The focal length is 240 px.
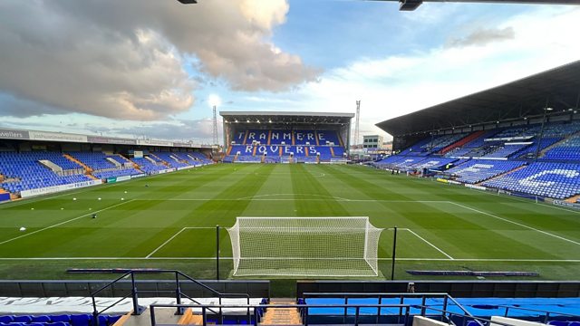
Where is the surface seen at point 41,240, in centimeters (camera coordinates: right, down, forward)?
(-1343, 418, 1277)

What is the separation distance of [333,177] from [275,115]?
35755 mm

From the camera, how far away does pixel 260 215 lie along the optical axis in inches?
673

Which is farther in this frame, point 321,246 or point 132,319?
point 321,246

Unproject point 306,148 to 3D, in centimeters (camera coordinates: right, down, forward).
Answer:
(549, -460, 7750)

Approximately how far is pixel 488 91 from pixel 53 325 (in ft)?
133

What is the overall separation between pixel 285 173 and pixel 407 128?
40.5 m

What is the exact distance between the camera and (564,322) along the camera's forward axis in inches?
225

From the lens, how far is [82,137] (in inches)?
1242

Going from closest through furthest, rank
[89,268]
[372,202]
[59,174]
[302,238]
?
[89,268], [302,238], [372,202], [59,174]

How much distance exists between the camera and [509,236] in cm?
1383

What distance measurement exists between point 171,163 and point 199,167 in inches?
250

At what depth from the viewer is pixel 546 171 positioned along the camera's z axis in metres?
26.6

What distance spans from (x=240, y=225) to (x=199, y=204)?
23.8 ft

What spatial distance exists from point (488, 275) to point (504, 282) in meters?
2.09

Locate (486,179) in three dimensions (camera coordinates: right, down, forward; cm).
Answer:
(2536, 217, 3058)

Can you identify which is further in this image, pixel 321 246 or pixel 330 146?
pixel 330 146

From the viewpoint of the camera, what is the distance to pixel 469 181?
31.8 m

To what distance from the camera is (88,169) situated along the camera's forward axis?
3231 centimetres

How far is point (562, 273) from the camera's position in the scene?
9852 millimetres

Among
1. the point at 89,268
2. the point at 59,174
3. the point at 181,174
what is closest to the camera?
the point at 89,268

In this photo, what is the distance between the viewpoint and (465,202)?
2211 cm

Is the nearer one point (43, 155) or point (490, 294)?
point (490, 294)
